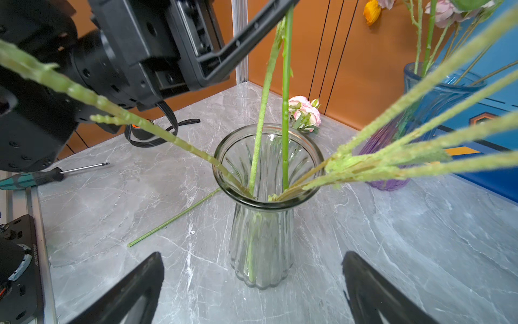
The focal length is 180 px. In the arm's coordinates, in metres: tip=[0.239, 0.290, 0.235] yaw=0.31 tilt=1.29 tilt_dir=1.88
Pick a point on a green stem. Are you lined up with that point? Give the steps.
Green stem: pixel (152, 232)
Where the gripper would land if it went straight down: below the picture
Error right in the picture ≈ -0.185 m
Error up in the picture ≈ 0.125 m
Picture right, in the arm's axes = (cos(yaw), sin(yaw)) = (cos(0.31), sin(0.31)) = (0.952, 0.305)
Picture up, in the arm's axes = (-sin(yaw), cos(yaw)) = (-0.305, 0.952)
Move = error right * picture right + error up * picture up = -0.185 * (0.952, 0.305) + 0.125 * (-0.305, 0.952) = (-0.214, 0.063) m
New position = tip + move = (0.239, 0.290) + (-0.214, 0.063) = (0.025, 0.353) m
Length of the move = sqrt((-0.214)^2 + 0.063^2) = 0.223 m
Lined up (within 0.02 m)? 0.223 >= 0.02, so no
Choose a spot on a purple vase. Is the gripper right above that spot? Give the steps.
Purple vase: pixel (448, 93)
Where the gripper would land if it went straight down: below the picture
Error right in the picture ≈ 0.283 m
Error up in the picture ≈ 0.210 m
Picture right, in the arm's axes = (cos(yaw), sin(yaw)) = (cos(0.31), sin(0.31)) = (0.952, 0.305)
Picture up, in the arm's axes = (-sin(yaw), cos(yaw)) = (-0.305, 0.952)
Move = error right * picture right + error up * picture up = 0.283 * (0.952, 0.305) + 0.210 * (-0.305, 0.952) = (0.205, 0.286) m
New position = tip + move = (0.239, 0.290) + (0.205, 0.286) = (0.444, 0.576) m
Length of the move = sqrt(0.205^2 + 0.286^2) = 0.352 m
Lined up (within 0.02 m)? 0.352 >= 0.02, so no
